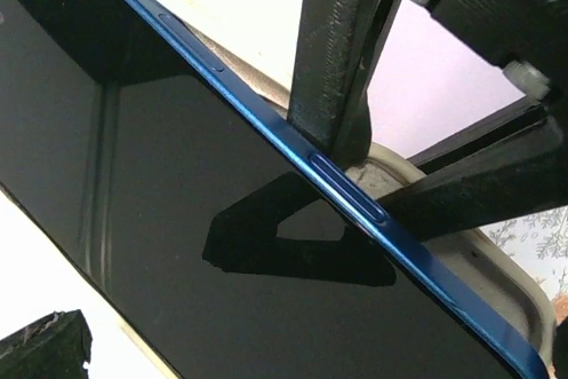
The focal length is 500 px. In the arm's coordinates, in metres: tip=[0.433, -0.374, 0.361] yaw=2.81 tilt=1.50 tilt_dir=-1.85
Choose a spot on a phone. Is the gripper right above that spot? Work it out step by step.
Phone: at (320, 332)
Where the gripper would land: (331, 347)
Offset right in the picture ≈ -0.001 m
Offset up in the picture ≈ 0.003 m
Picture right, in the arm's axes = (cos(yaw), sin(yaw)) = (cos(2.81), sin(2.81)) = (-0.946, 0.326)
Picture up, in the arm's axes = (-sin(yaw), cos(yaw)) = (-0.326, -0.946)
Move = offset right × picture right + offset up × picture up = -0.001 × (-0.946, 0.326) + 0.003 × (-0.326, -0.946) = (0.000, -0.003) m
Goal = tip + move = (0.433, -0.374) + (0.000, -0.003) = (0.433, -0.377) m
Length of the move = √(0.000² + (-0.003)²) = 0.003 m
Lined up (within 0.02 m)? 0.003 < 0.02, so yes
